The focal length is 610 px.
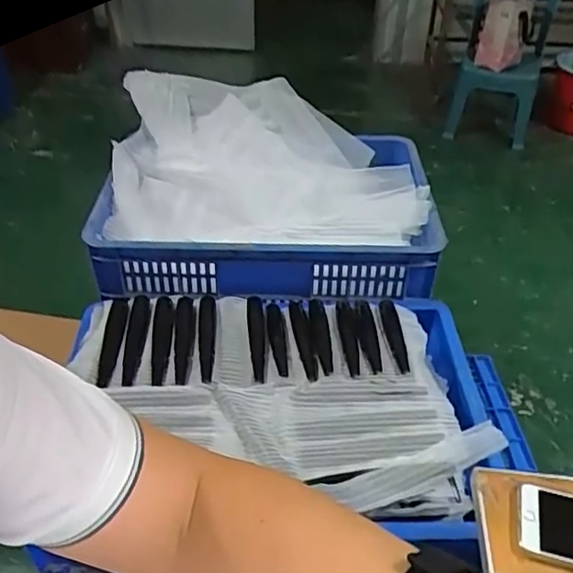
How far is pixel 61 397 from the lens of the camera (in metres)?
0.313

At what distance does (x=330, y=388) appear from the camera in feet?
2.645

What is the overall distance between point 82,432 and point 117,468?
0.028m

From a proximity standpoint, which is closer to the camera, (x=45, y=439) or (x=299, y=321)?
(x=45, y=439)

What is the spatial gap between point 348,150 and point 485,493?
74.2cm

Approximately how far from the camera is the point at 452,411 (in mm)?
790

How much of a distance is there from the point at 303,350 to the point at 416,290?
0.926ft

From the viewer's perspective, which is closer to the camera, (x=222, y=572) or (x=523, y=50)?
(x=222, y=572)

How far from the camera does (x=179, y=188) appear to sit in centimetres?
106.3

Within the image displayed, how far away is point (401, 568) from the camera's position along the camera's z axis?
315 millimetres

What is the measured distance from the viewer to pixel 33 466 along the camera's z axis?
0.291m

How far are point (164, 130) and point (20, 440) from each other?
962 millimetres

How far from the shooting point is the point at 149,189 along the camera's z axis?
1.073 metres

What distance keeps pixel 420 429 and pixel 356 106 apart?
90.22 inches

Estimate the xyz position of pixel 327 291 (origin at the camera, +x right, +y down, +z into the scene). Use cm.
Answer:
(6.9, 0.9, 102.4)

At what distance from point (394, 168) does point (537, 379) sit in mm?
824

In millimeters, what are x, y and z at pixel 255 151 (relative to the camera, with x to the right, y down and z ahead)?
(-60, -262, 1181)

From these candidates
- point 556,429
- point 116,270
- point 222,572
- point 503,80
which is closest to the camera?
point 222,572

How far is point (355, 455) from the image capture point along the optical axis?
2.426 ft

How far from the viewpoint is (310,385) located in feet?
2.653

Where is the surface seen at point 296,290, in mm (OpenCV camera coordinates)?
(16, 7, 1025)

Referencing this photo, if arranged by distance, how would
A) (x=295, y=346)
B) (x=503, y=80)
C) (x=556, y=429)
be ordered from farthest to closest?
(x=503, y=80)
(x=556, y=429)
(x=295, y=346)
